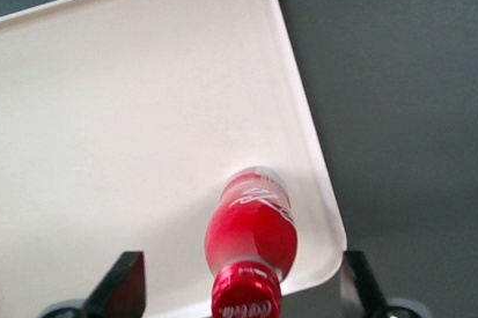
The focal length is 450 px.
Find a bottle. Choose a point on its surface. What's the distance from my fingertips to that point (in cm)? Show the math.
Where the fingertips would meet: pixel (237, 268), depth ≈ 15.5 cm
Bottle: pixel (251, 233), depth ≈ 21.1 cm
Ahead = object depth − fingertip depth = 21.1 − 15.5 = 5.6 cm
Right of the fingertips ≈ 0.3 cm
Down from the fingertips ≈ 0.3 cm
Straight-line distance = √(ahead² + right² + down²) = √(5.6² + 0.3² + 0.3²) = 5.6 cm
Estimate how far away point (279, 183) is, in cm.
34.4
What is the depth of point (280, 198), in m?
0.280
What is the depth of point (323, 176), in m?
0.355
